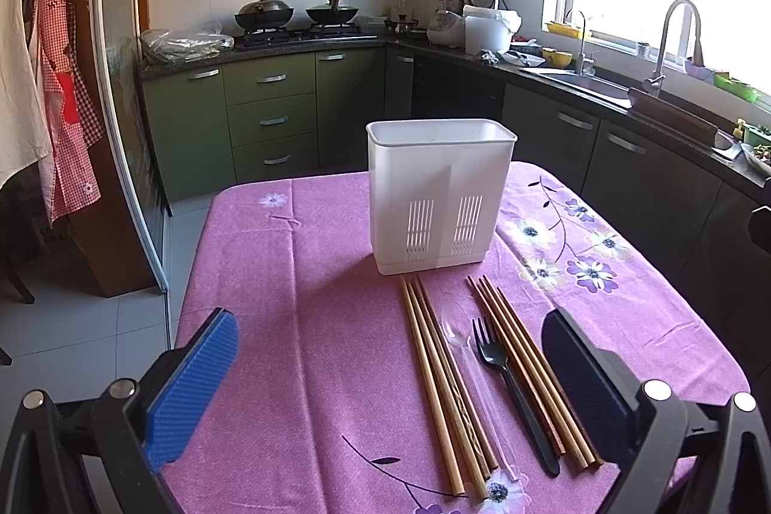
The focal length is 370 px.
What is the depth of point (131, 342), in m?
1.040
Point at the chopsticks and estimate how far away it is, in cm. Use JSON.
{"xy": [440, 380], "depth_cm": 29.0}
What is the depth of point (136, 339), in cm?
105.7
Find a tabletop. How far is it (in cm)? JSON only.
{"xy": [297, 297], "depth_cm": 37.3}
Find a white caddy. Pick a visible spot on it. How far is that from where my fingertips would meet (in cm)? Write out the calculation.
Where the fingertips would meet: at (387, 306), depth ≈ 13.1 cm
White caddy: at (440, 196), depth ≈ 35.9 cm
Ahead = object depth - fingertip depth = 35.9 - 13.1 = 22.8 cm
Right of the fingertips ≈ 5.2 cm
Down from the fingertips ≈ -4.9 cm
Straight-line distance = √(ahead² + right² + down²) = √(22.8² + 5.2² + (-4.9)²) = 23.9 cm
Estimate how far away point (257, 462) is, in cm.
21.6
